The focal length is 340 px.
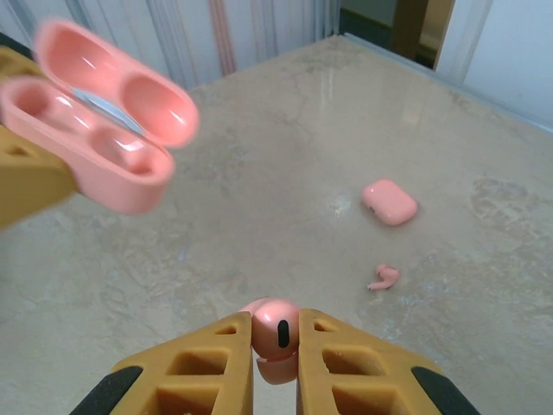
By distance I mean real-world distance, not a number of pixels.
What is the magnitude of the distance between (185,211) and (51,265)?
0.16 m

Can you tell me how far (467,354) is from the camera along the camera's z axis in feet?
0.93

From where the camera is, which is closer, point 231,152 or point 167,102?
point 167,102

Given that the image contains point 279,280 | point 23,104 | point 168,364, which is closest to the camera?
point 168,364

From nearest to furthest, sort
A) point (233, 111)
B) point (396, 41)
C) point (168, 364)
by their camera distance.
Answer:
point (168, 364), point (233, 111), point (396, 41)

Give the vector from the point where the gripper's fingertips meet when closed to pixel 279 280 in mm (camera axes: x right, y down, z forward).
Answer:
(4, 42, 251)

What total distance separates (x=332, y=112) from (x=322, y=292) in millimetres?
310

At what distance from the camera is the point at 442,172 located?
42.6 cm

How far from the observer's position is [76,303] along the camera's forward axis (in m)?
0.35

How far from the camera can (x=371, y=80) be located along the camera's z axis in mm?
588

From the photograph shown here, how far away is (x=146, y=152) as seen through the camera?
124 millimetres

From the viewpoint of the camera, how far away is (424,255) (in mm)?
349

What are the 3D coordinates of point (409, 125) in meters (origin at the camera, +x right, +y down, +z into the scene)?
(0.198, -0.116, 0.495)

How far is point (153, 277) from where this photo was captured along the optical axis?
36.0 cm

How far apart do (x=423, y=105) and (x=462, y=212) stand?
8.54 inches

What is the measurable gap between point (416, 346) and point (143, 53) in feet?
2.02

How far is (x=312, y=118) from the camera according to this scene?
529 mm

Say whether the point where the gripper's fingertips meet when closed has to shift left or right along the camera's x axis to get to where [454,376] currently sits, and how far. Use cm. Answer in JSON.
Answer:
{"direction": "right", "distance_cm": 14.4}

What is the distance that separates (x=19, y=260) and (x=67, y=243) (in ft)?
0.18

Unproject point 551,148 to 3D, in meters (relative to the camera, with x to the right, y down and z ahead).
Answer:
(0.361, -0.074, 0.439)

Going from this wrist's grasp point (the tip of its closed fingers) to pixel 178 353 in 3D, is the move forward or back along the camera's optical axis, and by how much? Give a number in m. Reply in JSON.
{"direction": "back", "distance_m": 0.024}

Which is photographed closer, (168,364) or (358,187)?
(168,364)

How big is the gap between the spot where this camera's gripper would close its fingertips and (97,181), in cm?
8.0

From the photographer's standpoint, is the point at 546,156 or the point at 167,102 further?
the point at 546,156

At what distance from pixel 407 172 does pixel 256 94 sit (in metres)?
0.30

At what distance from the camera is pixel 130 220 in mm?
416

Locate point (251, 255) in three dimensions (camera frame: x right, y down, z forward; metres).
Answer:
(-0.024, 0.054, 0.368)
